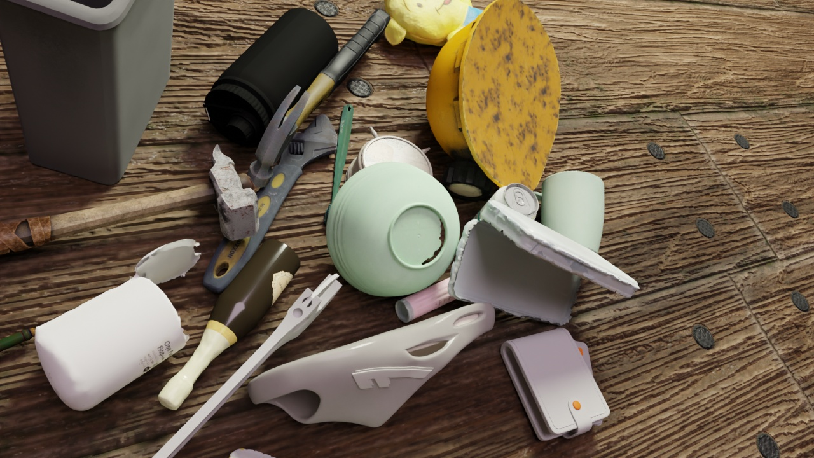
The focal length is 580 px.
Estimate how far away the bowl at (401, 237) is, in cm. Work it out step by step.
Opposite edges: (393, 162), (393, 297)
True size parallel to the image plane ≈ 14.3 cm
Size in the image = 297 - 162 = 135 px
Depth = focal length × true size / size in the image = 580 × 14.3 / 135 = 61.4 cm
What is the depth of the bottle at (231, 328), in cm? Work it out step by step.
Opposite edges: (290, 247), (160, 403)
True size parallel to the image plane ≈ 19.2 cm
Size in the image = √((290 - 160)² + (403 - 247)²) = 203 px
Depth = focal length × true size / size in the image = 580 × 19.2 / 203 = 54.9 cm
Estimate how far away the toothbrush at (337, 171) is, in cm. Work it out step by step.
Opposite edges: (346, 105), (326, 223)
True size parallel to the image plane ≈ 14.7 cm
Size in the image = √((346 - 326)² + (223 - 105)²) = 120 px
Depth = focal length × true size / size in the image = 580 × 14.7 / 120 = 71.0 cm
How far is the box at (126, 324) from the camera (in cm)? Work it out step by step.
Opposite edges: (39, 360), (200, 253)
True size parallel to the image plane ≈ 16.8 cm
Size in the image = √((200 - 39)² + (360 - 253)²) = 193 px
Depth = focal length × true size / size in the image = 580 × 16.8 / 193 = 50.5 cm
